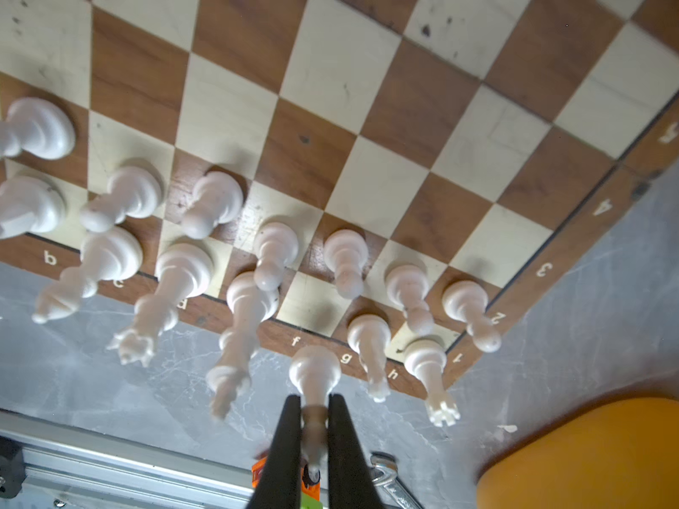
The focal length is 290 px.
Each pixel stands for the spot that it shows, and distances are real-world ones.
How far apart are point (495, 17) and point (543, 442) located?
22.0 centimetres

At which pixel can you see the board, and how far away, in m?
(357, 133), 0.086 m

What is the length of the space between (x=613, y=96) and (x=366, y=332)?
0.10 meters

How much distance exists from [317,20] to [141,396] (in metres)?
0.20

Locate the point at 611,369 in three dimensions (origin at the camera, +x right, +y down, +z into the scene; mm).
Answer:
(146, 58, 170)

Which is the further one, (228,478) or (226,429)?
(228,478)

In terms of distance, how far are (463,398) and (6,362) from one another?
0.876 feet

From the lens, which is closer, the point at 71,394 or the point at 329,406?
the point at 329,406

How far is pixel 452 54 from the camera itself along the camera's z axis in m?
0.08

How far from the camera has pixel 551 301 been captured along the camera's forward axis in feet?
0.47

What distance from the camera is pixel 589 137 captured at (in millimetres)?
92

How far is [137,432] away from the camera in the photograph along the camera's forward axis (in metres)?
0.19

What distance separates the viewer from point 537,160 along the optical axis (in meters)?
0.09

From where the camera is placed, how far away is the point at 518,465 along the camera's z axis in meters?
0.20

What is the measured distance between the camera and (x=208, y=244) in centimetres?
10.2

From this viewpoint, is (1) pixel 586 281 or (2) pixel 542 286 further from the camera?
(1) pixel 586 281

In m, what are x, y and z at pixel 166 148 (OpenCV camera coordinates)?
(-0.054, -0.031, 0.085)

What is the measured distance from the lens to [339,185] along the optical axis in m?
0.09
